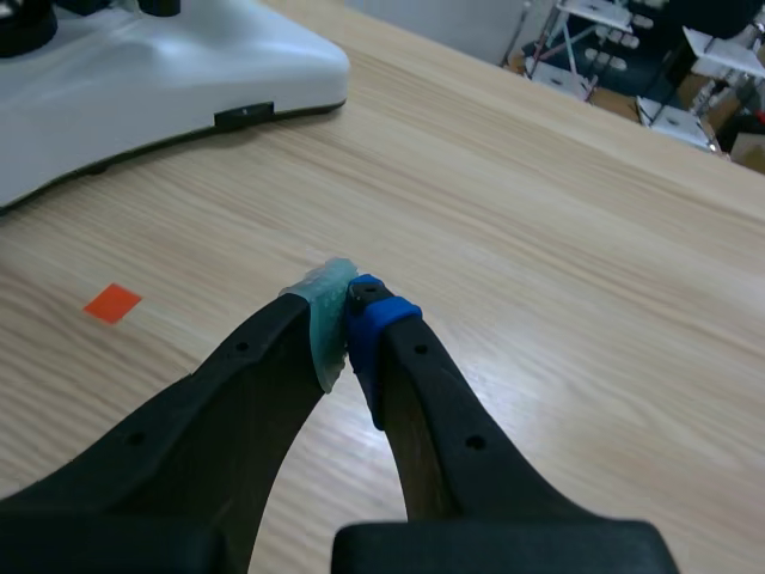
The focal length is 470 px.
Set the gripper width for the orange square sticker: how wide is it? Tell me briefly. Roughly 1.9cm.
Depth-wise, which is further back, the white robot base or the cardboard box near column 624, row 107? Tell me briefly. The cardboard box is further.
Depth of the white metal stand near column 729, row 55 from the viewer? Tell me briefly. 90.5cm from the camera.
